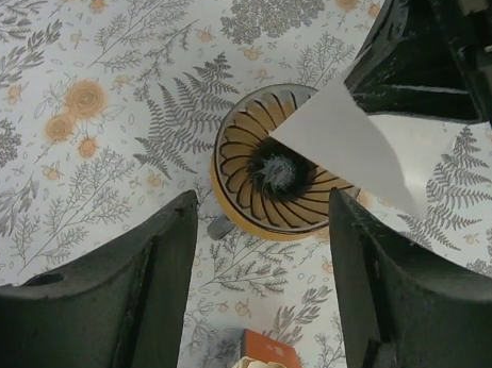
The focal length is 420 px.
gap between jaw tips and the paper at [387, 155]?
approximately 116 millimetres
